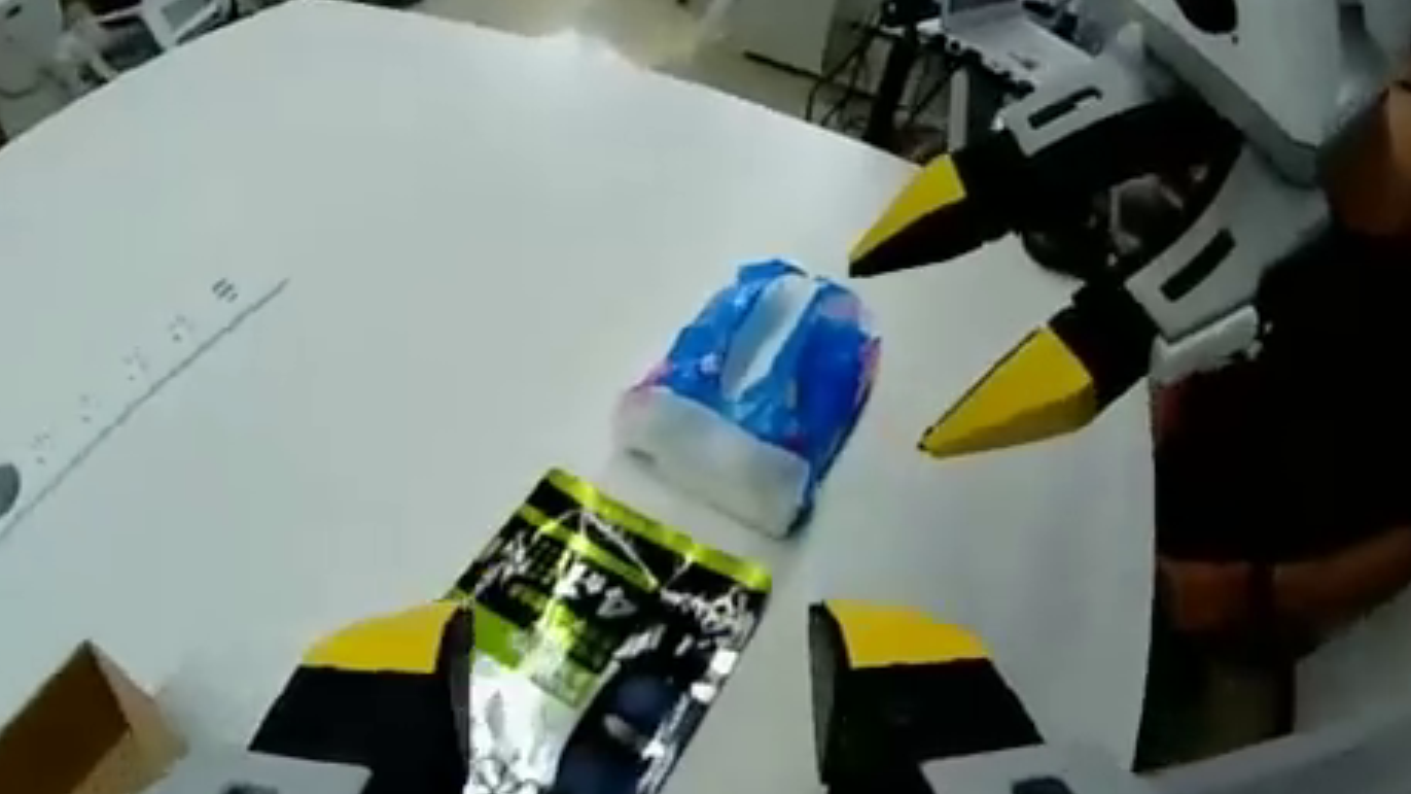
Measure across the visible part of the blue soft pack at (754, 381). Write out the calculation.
Real size ≈ 13.2 cm
Endpoints: (692, 500), (811, 273)
Size in pixels = √((811 − 692)² + (500 − 273)²) = 256 px
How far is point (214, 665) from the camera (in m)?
0.21
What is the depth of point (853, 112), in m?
2.55
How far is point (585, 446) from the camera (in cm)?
32.4
